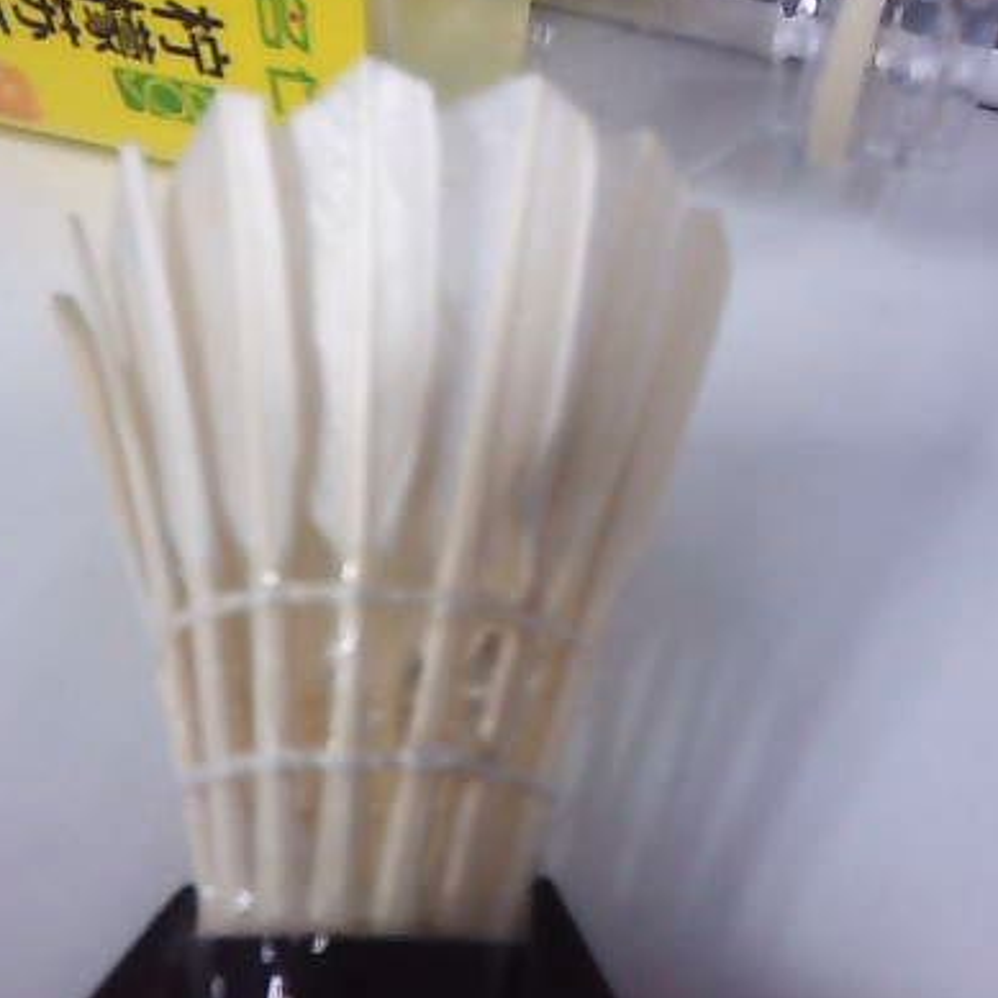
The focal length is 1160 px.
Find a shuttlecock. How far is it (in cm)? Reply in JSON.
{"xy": [393, 350], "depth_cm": 8.2}
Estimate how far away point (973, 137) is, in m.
0.177
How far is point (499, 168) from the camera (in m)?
0.085
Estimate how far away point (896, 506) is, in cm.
13.6
